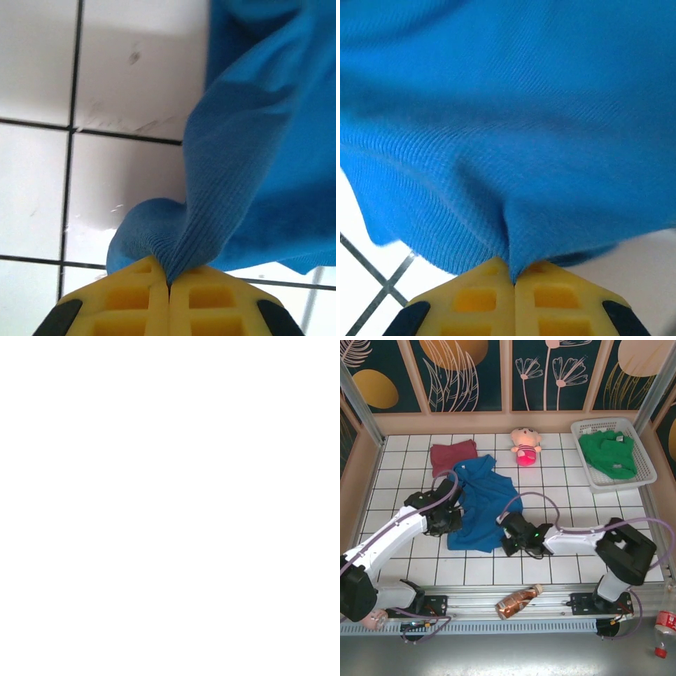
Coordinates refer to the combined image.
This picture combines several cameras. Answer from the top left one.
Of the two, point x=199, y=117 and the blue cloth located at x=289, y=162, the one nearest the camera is point x=199, y=117.
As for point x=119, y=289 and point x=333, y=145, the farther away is point x=333, y=145.
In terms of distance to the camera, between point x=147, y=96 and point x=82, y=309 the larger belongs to point x=147, y=96.
